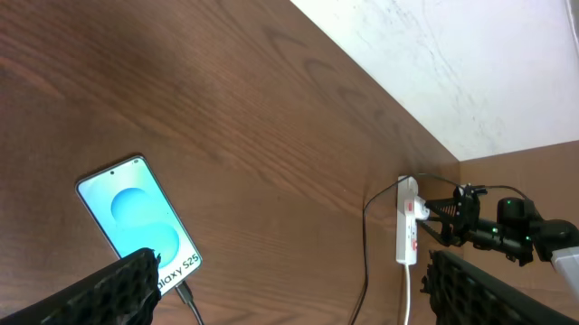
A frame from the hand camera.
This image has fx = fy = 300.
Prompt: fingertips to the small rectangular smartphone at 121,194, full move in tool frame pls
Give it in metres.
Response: 0.175 metres to the left / 0.089 metres down / 0.184 metres forward

